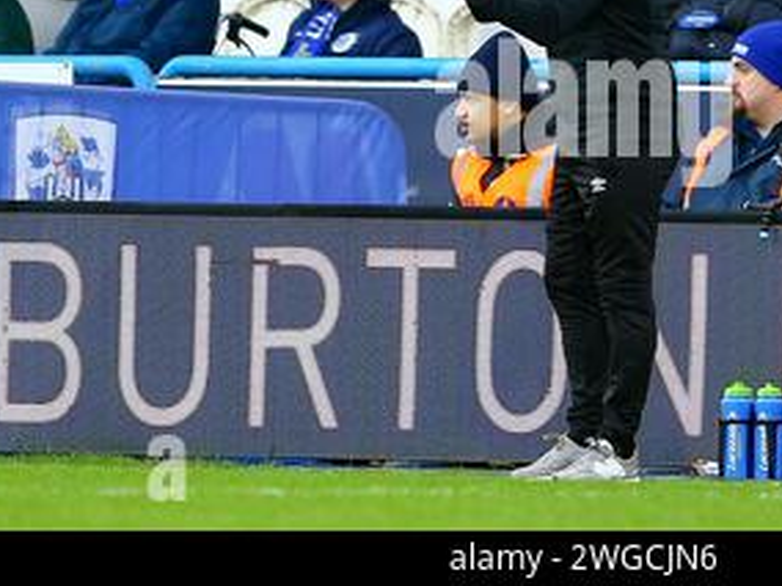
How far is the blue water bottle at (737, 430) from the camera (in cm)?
1268.0
